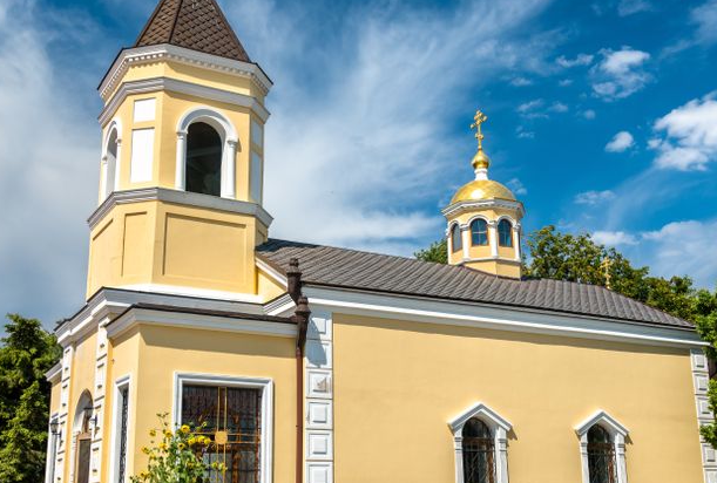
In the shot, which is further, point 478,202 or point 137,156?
point 478,202

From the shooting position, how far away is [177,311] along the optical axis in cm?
1592

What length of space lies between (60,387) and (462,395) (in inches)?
354

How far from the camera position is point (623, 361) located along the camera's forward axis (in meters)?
20.9

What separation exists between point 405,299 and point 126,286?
222 inches

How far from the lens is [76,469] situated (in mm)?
18182

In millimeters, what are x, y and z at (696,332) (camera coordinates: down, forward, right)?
(2256, 21632, 8369)

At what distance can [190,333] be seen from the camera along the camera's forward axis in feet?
53.0

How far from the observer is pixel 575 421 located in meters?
19.6

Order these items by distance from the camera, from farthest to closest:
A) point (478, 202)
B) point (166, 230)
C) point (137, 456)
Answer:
point (478, 202)
point (166, 230)
point (137, 456)

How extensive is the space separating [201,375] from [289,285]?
237 centimetres

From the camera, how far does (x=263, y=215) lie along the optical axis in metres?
19.7

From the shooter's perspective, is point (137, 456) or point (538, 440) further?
point (538, 440)

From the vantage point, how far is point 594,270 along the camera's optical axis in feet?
119

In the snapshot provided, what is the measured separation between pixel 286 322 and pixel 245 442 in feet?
7.58

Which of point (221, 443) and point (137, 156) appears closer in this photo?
point (221, 443)

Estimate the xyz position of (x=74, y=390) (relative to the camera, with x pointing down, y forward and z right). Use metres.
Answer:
(3.16, 19.22, -6.00)

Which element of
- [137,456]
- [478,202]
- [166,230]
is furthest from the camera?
[478,202]

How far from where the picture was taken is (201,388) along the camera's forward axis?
1616cm

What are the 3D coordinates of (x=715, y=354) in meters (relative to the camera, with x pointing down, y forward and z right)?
(2.60, 19.99, 8.17)

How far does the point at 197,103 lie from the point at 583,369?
10.5m

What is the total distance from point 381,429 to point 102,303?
589 cm

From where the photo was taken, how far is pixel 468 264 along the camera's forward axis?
26173 millimetres
